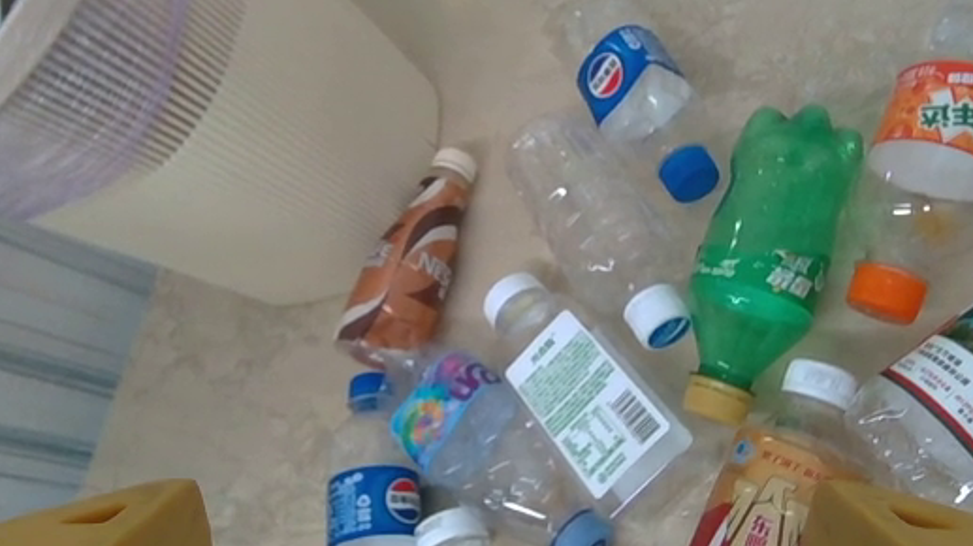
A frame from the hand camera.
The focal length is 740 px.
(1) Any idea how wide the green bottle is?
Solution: 5.8 centimetres
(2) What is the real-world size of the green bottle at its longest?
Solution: 16.1 centimetres
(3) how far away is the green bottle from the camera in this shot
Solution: 36.0 centimetres
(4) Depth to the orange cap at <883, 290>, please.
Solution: 32.1 centimetres
